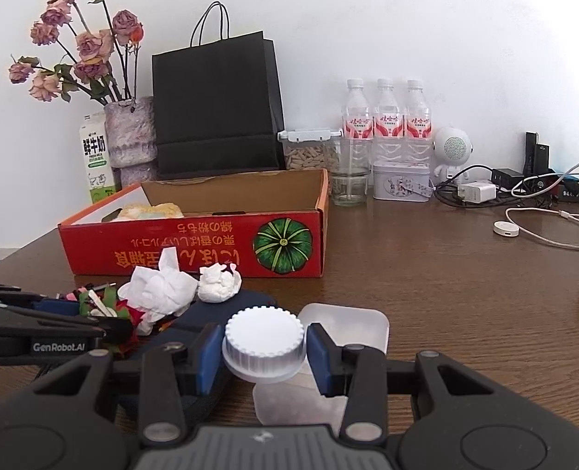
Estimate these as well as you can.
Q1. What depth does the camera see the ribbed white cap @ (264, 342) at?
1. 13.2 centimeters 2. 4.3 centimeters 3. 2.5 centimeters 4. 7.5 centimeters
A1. 1

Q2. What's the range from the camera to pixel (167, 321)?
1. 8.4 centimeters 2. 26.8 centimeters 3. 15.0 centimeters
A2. 2

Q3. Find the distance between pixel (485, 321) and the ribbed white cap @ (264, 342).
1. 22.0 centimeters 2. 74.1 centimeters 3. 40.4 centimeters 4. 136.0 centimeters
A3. 1

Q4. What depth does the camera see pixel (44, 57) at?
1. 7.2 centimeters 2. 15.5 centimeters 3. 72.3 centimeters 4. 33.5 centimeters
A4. 3

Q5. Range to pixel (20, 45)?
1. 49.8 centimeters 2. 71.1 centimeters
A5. 2

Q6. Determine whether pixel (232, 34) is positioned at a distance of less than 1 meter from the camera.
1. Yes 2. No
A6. 1

